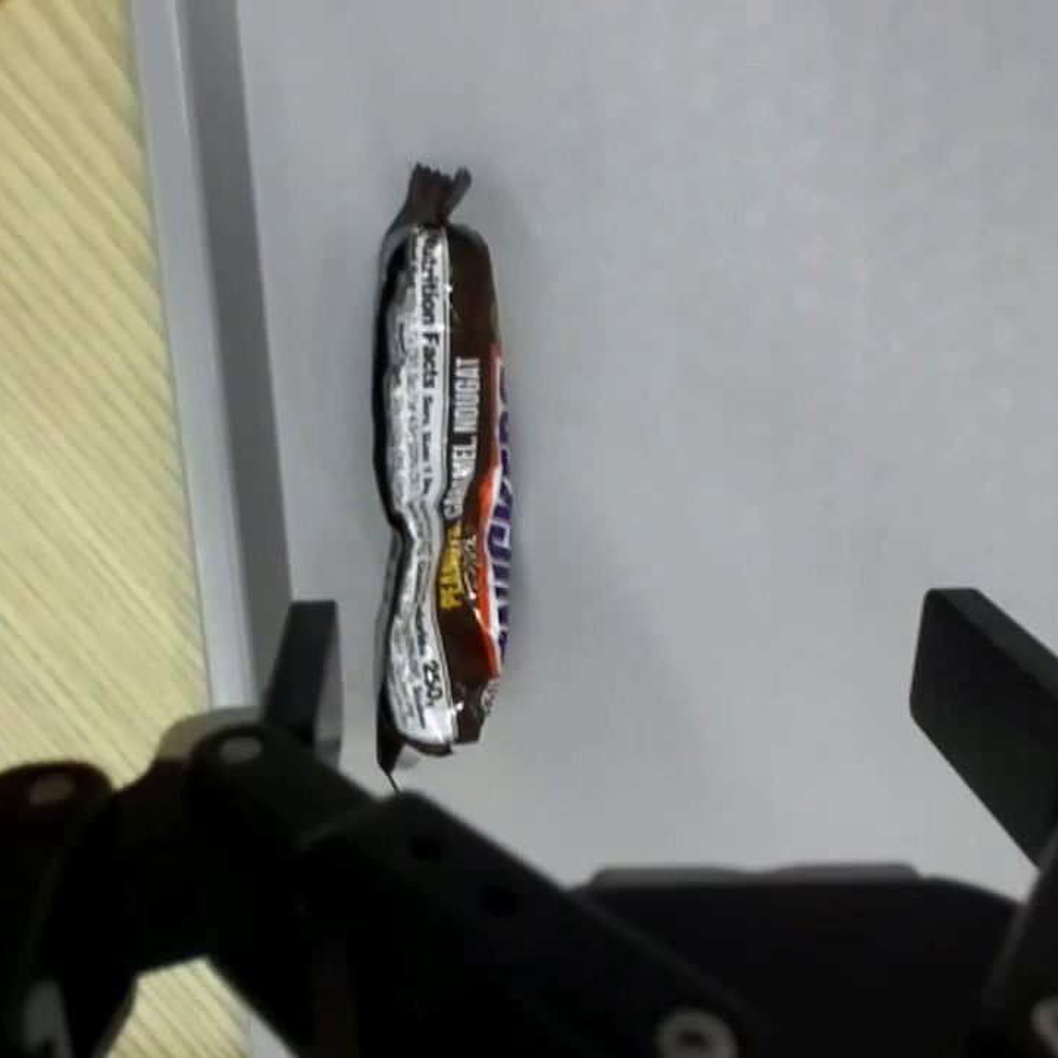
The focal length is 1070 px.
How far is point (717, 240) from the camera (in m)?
0.25
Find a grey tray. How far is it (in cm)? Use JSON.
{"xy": [829, 324], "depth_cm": 25.2}
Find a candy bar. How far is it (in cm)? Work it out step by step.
Location: (440, 485)
Endpoints: (440, 171), (445, 754)
Size in the image = sqrt((445 - 440)^2 + (754 - 171)^2) = 583 px
Real size: about 12.9 cm
Distance = focal length * real size / size in the image = 1070 * 12.9 / 583 = 23.7 cm
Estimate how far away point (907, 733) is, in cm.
27.9
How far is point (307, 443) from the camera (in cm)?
25.7
